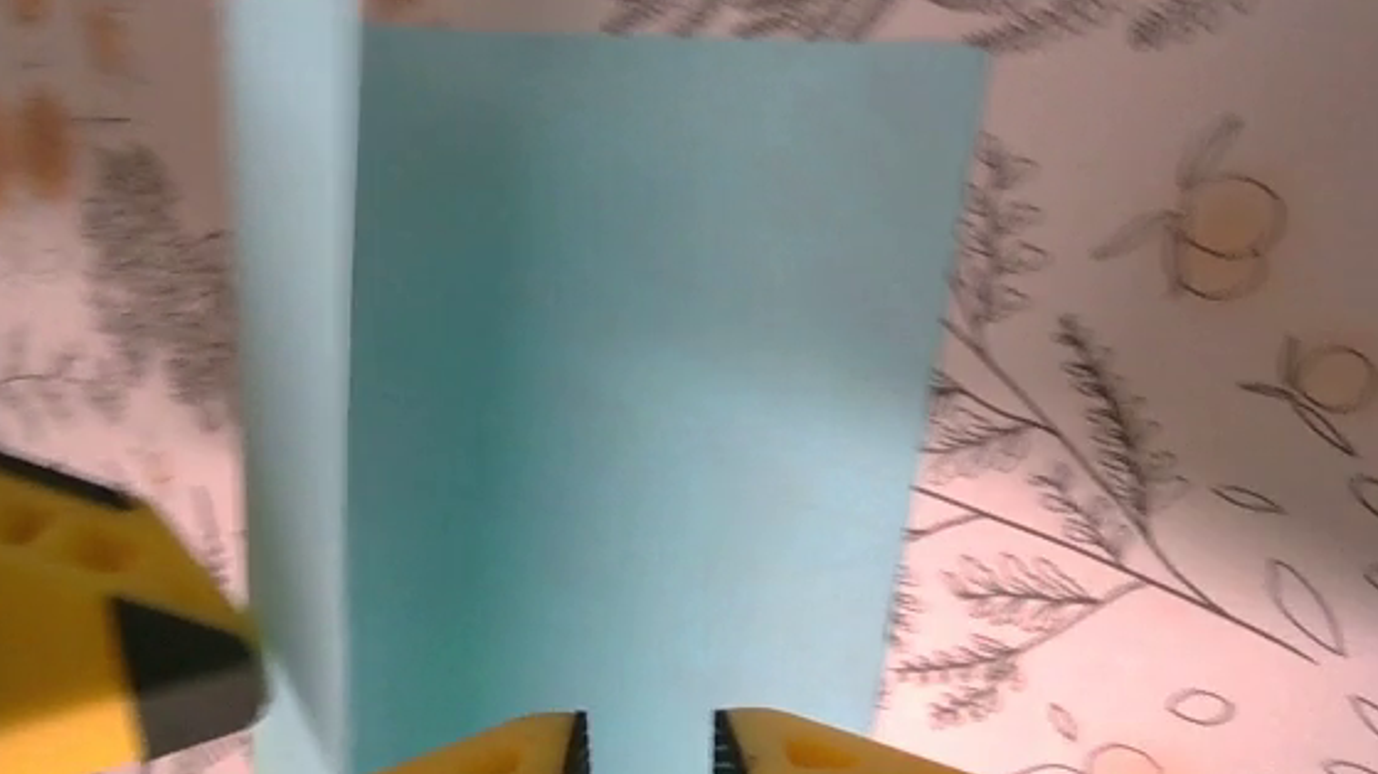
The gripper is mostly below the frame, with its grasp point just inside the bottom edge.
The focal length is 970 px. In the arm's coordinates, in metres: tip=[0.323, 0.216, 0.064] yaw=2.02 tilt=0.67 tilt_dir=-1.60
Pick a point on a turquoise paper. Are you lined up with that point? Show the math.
Turquoise paper: at (652, 262)
Spot straight below the gripper: (865, 589)
Offset right in the image: about -0.036 m
Offset up in the image: about 0.046 m
Image right, in the arm's axes = (cos(yaw), sin(yaw)) = (cos(2.02), sin(2.02)) = (-0.434, 0.901)
Image up, in the arm's axes = (-sin(yaw), cos(yaw)) = (-0.901, -0.434)
Move = offset right * image right + offset up * image up = -0.036 * (-0.434, 0.901) + 0.046 * (-0.901, -0.434) = (-0.026, -0.052) m
New position = tip + move = (0.323, 0.216) + (-0.026, -0.052) = (0.297, 0.164) m
Length of the move = sqrt((-0.026)^2 + (-0.052)^2) = 0.058 m
Lined up (within 0.02 m)? 0.058 >= 0.02, so no
